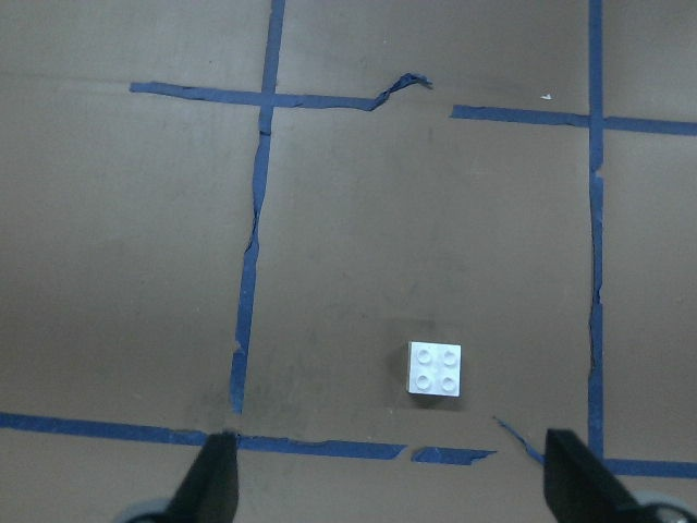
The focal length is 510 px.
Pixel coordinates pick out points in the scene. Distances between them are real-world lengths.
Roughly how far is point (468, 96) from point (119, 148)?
0.834 ft

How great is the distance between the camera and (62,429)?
332 millimetres

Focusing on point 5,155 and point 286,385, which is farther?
point 5,155

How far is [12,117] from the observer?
0.366 m

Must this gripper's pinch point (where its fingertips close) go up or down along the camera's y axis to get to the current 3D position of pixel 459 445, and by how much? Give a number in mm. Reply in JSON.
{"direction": "down", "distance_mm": 62}

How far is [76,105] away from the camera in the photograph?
367 mm

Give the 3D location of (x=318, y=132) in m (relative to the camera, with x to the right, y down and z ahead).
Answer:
(-0.023, -0.093, 0.364)

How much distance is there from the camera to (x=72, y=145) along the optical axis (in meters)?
0.363

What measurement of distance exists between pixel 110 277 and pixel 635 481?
374 millimetres

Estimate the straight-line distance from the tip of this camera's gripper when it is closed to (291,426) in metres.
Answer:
0.186

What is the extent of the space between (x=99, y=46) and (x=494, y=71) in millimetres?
292

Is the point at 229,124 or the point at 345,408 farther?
the point at 229,124

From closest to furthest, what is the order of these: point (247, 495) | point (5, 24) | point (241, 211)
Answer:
point (247, 495)
point (241, 211)
point (5, 24)

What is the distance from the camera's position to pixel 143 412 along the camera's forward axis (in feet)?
1.095

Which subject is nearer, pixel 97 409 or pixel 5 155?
pixel 97 409

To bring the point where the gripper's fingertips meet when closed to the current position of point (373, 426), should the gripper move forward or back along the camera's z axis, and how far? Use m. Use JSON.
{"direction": "forward", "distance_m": 0.172}

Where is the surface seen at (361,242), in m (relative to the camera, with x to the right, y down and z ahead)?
(0.007, -0.013, 0.352)

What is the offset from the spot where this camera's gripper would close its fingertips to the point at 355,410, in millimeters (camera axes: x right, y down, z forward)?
(-9, 40, 174)

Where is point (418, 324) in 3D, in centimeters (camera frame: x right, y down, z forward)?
(4.6, 4.2, 34.3)

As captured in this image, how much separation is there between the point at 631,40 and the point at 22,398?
19.61 inches

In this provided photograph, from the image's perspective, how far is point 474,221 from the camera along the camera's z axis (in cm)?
35.3

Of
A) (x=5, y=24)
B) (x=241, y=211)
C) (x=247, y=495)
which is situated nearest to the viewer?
(x=247, y=495)

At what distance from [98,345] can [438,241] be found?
0.241 metres

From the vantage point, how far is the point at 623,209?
0.354 meters

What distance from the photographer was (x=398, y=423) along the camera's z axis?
33.2 centimetres

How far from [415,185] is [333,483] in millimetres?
207

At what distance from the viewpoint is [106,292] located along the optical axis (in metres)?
0.346
